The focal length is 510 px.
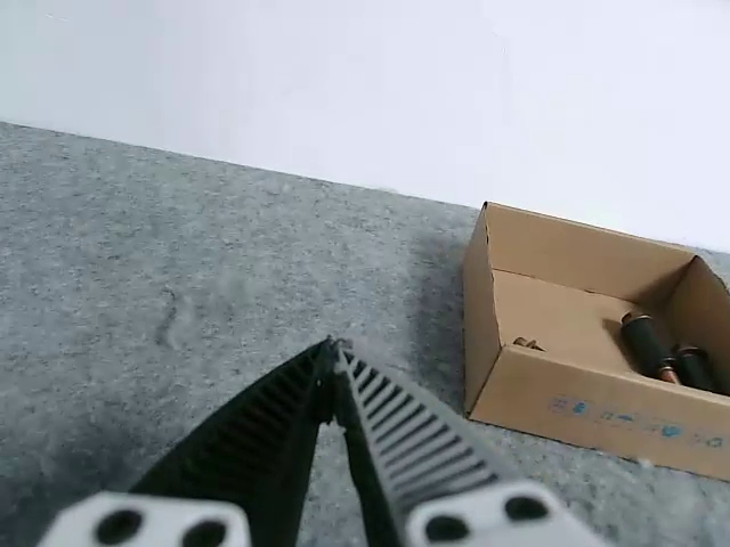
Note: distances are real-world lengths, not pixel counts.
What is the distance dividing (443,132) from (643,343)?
0.218 meters

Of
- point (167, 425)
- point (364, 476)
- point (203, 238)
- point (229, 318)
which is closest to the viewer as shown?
point (364, 476)

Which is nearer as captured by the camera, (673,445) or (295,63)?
(673,445)

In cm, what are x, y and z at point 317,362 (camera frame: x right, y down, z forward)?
(-1.1, 2.0, 12.0)

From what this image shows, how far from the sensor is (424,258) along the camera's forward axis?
0.374 meters

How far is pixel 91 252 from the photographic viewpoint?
1.023 ft

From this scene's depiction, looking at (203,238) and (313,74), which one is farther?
(313,74)

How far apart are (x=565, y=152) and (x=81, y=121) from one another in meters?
0.398

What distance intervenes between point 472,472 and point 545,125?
385mm

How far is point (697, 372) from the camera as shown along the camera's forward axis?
0.297m

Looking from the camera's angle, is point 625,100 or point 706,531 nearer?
point 706,531

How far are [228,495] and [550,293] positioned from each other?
1.046 feet

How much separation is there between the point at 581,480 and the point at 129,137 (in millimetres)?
411

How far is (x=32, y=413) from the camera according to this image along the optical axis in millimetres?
219

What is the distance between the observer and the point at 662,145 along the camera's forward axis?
42.1cm

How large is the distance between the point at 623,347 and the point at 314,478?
218 mm

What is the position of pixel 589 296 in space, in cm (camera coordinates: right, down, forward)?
(15.9, 1.5, 36.7)

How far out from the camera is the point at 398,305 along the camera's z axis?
1.059ft

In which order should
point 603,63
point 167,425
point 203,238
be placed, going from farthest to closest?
point 603,63 → point 203,238 → point 167,425

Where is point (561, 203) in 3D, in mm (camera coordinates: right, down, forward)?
(173, -64, 455)

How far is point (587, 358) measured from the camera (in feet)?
1.021

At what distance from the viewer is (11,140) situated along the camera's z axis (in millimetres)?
404

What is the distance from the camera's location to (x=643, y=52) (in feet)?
1.243
